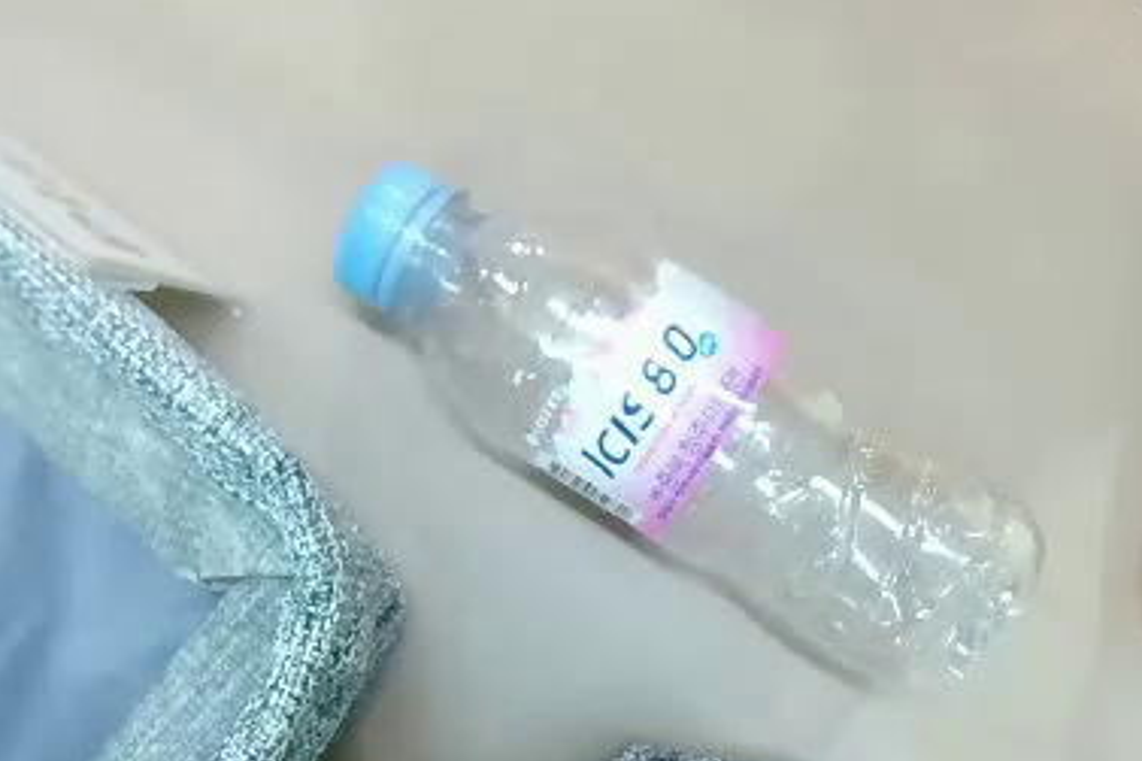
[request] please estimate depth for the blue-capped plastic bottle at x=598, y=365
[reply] Depth: 23.9 centimeters.
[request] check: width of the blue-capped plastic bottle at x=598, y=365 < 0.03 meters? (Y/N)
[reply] N.
